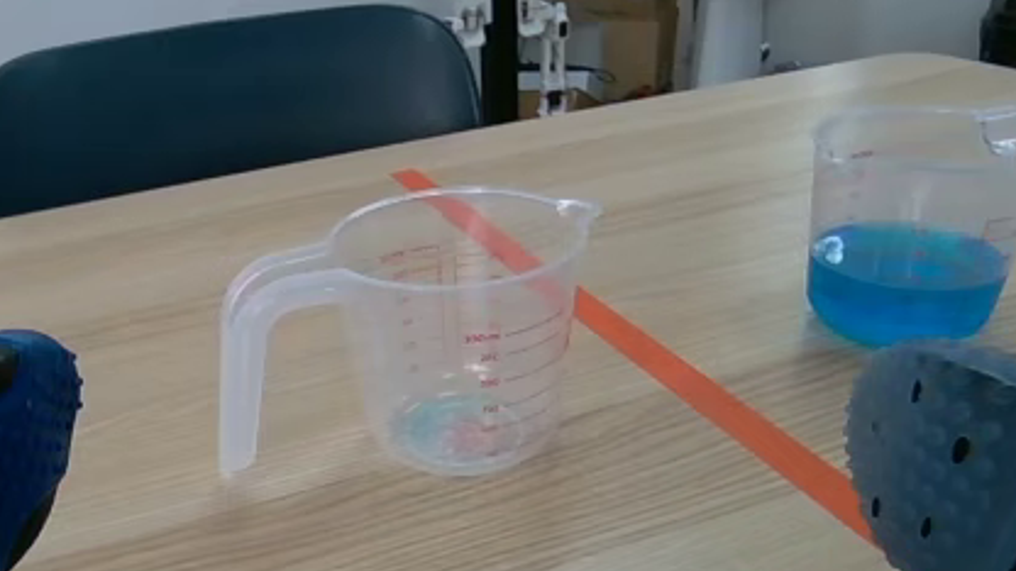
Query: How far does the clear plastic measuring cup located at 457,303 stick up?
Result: 8.7 cm
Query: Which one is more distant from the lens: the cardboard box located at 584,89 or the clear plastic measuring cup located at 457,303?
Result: The cardboard box
